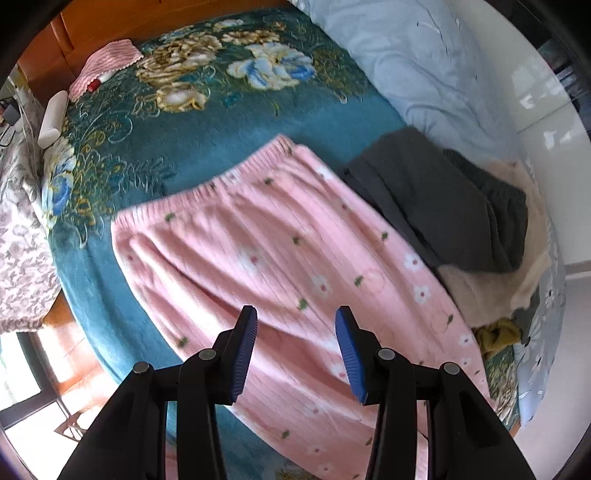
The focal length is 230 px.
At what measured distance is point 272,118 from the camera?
34.4 centimetres

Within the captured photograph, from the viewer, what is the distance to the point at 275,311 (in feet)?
0.870

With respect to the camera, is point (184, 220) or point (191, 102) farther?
point (191, 102)

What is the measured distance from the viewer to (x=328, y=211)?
311 mm

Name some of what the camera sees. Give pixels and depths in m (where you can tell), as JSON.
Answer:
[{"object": "cream fleece", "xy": [491, 280]}, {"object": "pink towel", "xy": [107, 66]}, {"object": "teal flowered bedspread", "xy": [207, 110], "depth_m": 0.322}, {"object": "white cylinder", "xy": [53, 118]}]

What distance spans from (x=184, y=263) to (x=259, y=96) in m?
0.327

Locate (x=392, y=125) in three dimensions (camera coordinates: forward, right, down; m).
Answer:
(0.401, 0.213, -0.277)

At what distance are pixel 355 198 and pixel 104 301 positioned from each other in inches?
15.83

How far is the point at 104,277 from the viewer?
0.243 metres

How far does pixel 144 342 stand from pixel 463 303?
0.497 metres

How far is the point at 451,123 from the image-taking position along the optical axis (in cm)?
35.8

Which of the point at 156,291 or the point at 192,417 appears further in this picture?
the point at 156,291

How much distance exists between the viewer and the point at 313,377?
0.255 metres

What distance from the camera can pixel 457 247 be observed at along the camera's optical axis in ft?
0.900

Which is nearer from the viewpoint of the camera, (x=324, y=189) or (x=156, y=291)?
(x=156, y=291)

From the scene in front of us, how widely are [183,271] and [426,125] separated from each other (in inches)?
20.74

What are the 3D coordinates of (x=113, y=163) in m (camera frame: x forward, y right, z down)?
(0.268, -0.305, -0.151)

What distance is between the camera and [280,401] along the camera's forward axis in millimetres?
262
